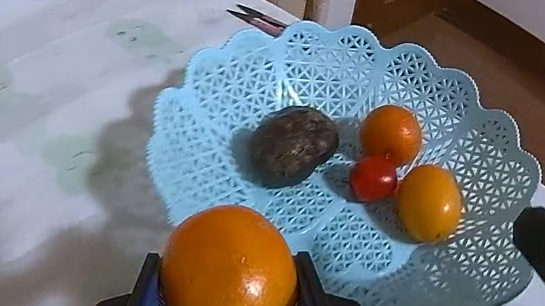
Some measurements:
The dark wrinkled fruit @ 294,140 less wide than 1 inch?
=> No.
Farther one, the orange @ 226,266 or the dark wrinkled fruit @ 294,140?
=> dark wrinkled fruit
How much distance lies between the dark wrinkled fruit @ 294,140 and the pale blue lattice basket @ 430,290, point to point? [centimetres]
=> 10.8
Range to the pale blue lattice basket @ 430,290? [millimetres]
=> 182
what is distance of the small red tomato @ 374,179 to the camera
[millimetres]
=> 224
